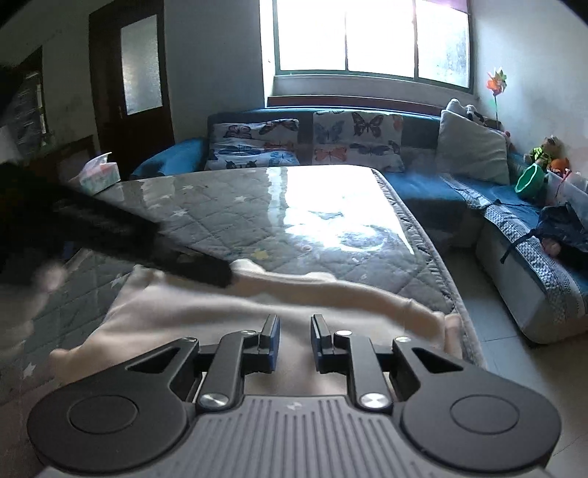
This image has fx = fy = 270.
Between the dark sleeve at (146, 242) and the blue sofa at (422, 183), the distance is 5.2 feet.
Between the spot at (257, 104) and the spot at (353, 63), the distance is 3.8 feet.
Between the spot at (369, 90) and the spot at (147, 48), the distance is 7.0 feet.
